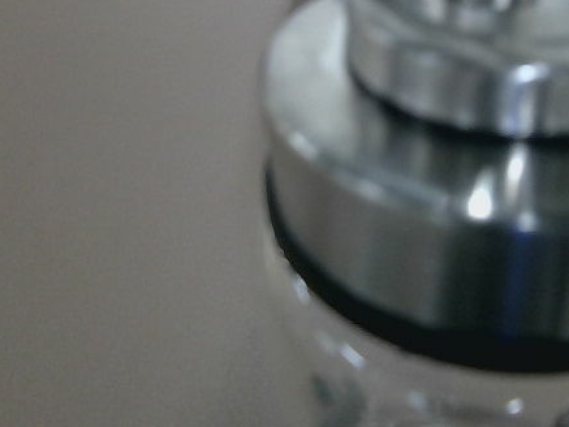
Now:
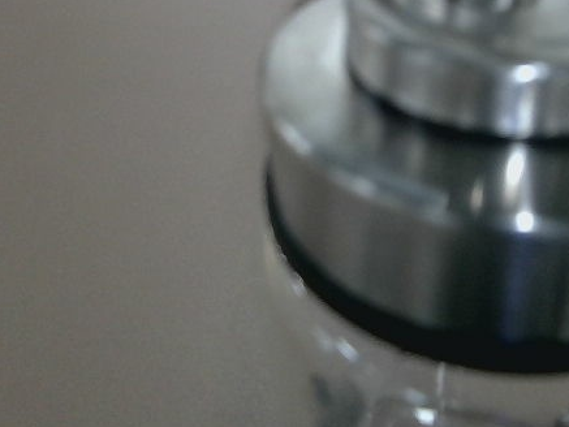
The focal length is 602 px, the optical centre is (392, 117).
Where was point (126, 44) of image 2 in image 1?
[117, 62]
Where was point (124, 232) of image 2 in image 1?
[119, 284]
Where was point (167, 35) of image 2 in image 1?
[158, 51]
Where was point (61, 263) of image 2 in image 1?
[59, 319]
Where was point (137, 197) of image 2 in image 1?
[131, 243]
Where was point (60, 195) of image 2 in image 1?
[55, 242]
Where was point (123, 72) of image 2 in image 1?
[114, 95]
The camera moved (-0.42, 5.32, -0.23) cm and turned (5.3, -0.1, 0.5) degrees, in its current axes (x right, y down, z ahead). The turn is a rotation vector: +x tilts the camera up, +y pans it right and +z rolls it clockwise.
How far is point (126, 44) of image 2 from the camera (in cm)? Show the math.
In image 1: (117, 62)
Lens distortion: small
Without the rotation = (117, 62) rotated by (-5.3, 0.1, -0.5) degrees = (119, 120)
Disparity in y = 120 - 44 = 76 px
Pixels from centre = 120 - 117 = 3 px
Depth = (focal length * move down - pixels from centre * move ahead) / disparity = (602 * 5.32 - 3 * (-0.23)) / 76 = (3202.64 - (-0.69)) / 76 = 3203.33 / 76 = 42.1 cm
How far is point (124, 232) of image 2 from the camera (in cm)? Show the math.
In image 1: (119, 284)
Lens distortion: small
Without the rotation = (119, 284) rotated by (-5.3, 0.1, -0.5) degrees = (114, 348)
Disparity in y = 348 - 232 = 116 px
Pixels from centre = 348 - 117 = 231 px
Depth = (focal length * move down - pixels from centre * move ahead) / disparity = (602 * 5.32 - 231 * (-0.23)) / 116 = (3202.64 - (-53.13)) / 116 = 3255.77 / 116 = 28.1 cm
